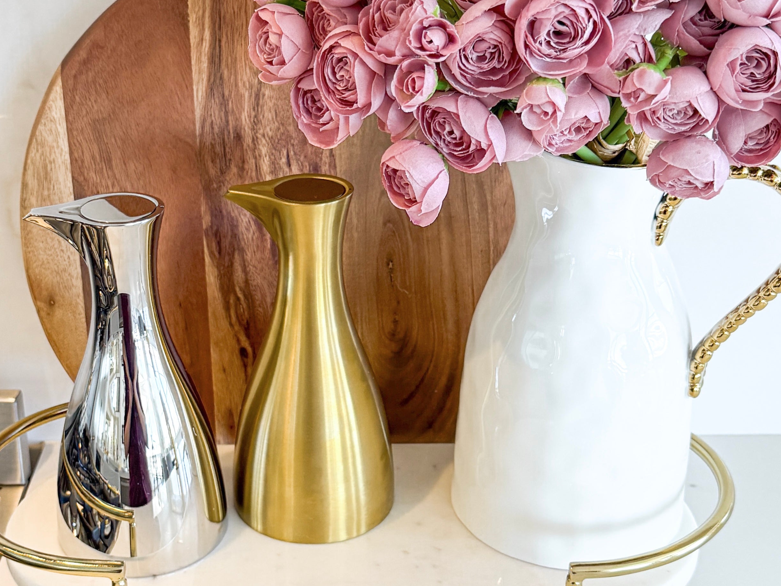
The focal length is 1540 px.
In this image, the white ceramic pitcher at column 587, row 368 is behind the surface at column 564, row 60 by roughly 135 mm.
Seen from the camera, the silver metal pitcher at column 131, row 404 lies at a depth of 857 mm.
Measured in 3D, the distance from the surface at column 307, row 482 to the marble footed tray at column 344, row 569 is 54 mm.
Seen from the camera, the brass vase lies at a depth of 873 mm.
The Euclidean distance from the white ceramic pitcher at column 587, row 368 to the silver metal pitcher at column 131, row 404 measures 253 mm.
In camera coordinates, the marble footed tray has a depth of 886 mm.
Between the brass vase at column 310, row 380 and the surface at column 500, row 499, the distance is 130 mm.
